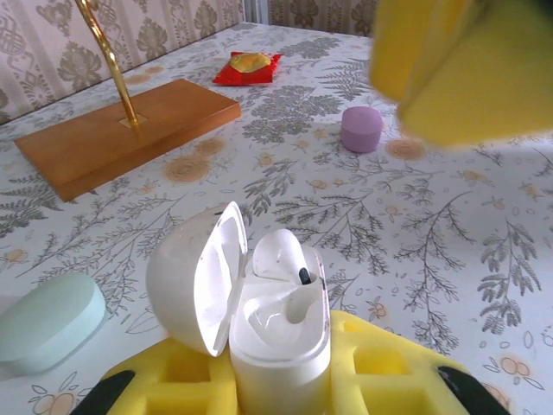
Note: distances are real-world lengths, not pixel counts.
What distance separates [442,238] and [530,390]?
0.107 metres

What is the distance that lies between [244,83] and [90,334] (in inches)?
14.67

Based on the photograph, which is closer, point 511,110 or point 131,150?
point 511,110

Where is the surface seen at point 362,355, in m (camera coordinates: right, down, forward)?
(0.017, 0.030, 0.068)

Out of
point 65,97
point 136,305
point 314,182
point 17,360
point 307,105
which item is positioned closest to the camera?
point 17,360

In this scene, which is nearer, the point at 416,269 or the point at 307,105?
the point at 416,269

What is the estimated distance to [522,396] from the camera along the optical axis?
0.171 m

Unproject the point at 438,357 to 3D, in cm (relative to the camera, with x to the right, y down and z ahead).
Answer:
(3.0, 2.9, 6.4)

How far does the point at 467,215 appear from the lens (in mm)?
269

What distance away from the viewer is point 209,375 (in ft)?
0.199

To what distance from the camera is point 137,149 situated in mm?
330

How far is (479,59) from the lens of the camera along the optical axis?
0.057 m

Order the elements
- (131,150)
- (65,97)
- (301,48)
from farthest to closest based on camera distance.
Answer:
(301,48)
(65,97)
(131,150)

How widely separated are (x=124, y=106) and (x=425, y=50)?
35.5 cm

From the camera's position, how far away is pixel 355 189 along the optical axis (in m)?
0.298

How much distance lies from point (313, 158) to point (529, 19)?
28.5 centimetres

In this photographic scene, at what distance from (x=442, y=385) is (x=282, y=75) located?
497mm

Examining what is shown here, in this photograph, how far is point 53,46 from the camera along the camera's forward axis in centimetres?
45.1

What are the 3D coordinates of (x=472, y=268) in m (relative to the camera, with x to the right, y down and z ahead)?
(0.133, 0.042, 0.231)

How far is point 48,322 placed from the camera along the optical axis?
18.3 centimetres

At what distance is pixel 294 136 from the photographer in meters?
0.369

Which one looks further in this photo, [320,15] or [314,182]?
[320,15]

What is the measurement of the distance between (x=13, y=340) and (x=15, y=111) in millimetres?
384
